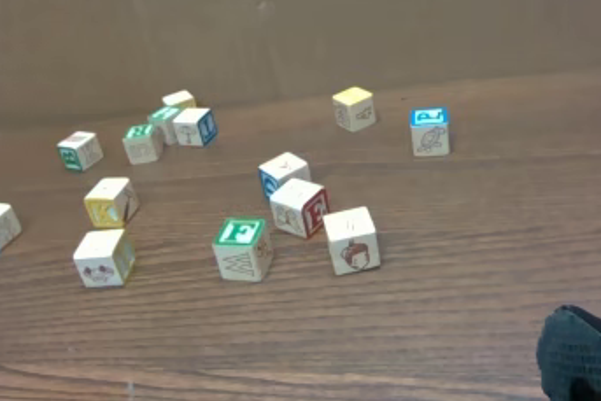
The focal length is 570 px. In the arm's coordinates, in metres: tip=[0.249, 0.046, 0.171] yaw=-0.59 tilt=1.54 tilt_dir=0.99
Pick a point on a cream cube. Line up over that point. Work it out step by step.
Cream cube: at (106, 251)
Spot straight below the gripper: below the image
Gap right in the image ≈ -0.153 m
Gap up in the image ≈ 0.250 m
Image right, in the arm's axes = (cos(yaw), sin(yaw)) = (cos(-0.59), sin(-0.59)) = (0.831, -0.556)
Image up, in the arm's axes = (-sin(yaw), cos(yaw)) = (0.556, 0.831)
Move = gap right · image right + gap up · image up = -0.153 · (0.831, -0.556) + 0.250 · (0.556, 0.831) = (0.012, 0.293) m
Target = tip + move = (0.249, 0.046) + (0.012, 0.293) = (0.261, 0.339) m
Length of the move = √(0.012² + 0.293²) = 0.293 m
Lined up already (within 0.02 m)? 0.293 ≥ 0.02, so no
